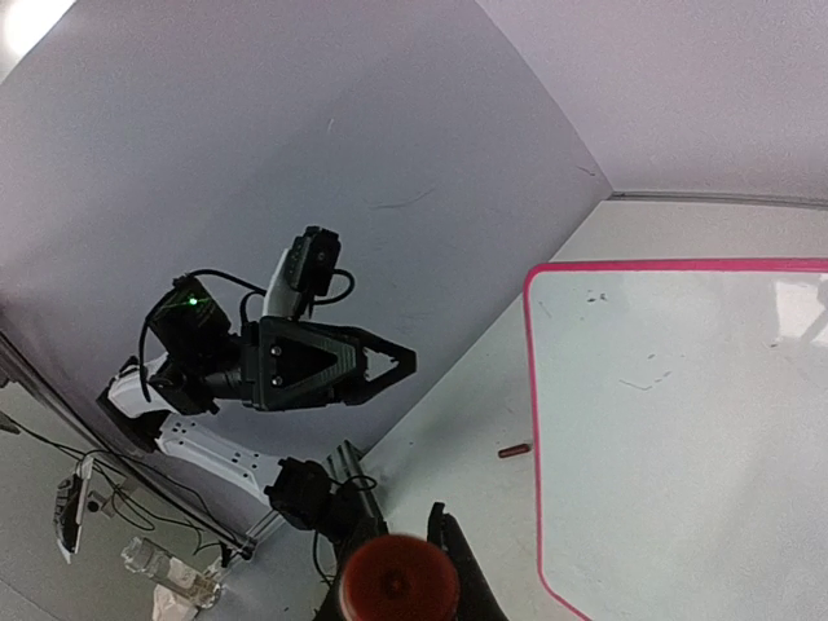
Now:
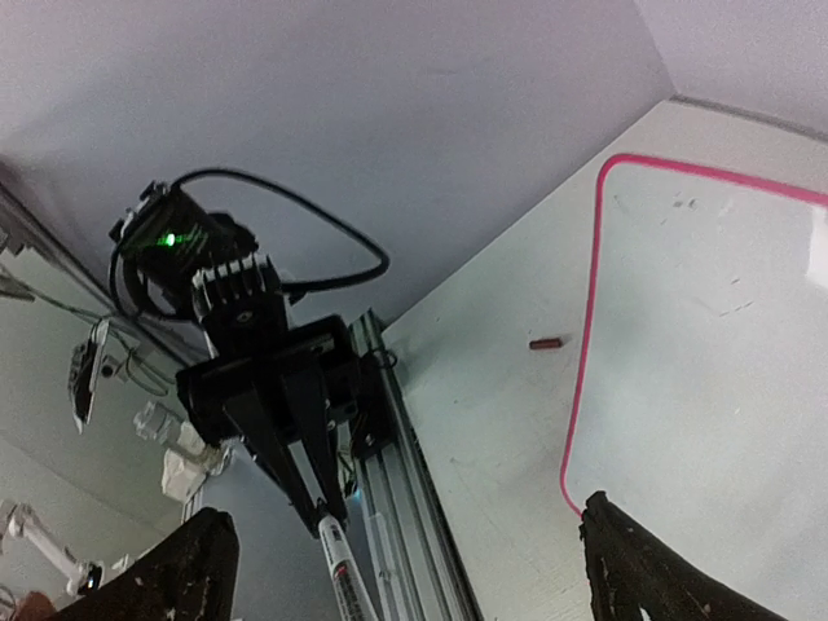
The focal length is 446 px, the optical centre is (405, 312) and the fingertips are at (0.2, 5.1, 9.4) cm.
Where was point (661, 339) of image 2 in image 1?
[599, 423]
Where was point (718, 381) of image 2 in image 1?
[654, 449]
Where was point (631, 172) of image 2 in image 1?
[550, 279]
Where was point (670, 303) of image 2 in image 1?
[601, 388]
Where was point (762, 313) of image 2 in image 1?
[678, 380]
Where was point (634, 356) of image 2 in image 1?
[580, 443]
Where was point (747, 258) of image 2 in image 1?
[657, 333]
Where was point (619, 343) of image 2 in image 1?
[566, 433]
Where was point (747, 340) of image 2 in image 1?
[670, 408]
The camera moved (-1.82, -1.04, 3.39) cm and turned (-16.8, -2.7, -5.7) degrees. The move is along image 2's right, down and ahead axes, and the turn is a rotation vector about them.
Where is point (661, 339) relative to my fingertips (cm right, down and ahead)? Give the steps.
Same point in image 1: (599, 423)
Lens distortion: too large to triangulate
Estimated depth ≈ 24.0 cm
Right of the camera ≈ 15.6 cm
Down from the camera ≈ 1.6 cm
Offset = (right, down, depth) - fingertips = (15.6, 1.6, 24.0) - (0.2, 5.1, 9.4) = (15.4, -3.5, 14.6) cm
If I closed now, would that point be between the fingertips? no
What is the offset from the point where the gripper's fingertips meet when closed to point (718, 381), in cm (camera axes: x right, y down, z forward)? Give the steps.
Same point in image 1: (654, 449)
Lens distortion: too large to triangulate
Estimated depth ≈ 20.2 cm
Right of the camera ≈ 17.3 cm
Down from the camera ≈ 3.8 cm
Offset = (right, down, depth) - fingertips = (17.3, 3.8, 20.2) - (0.2, 5.1, 9.4) = (17.1, -1.3, 10.8) cm
If I closed now, would that point be between the fingertips? no
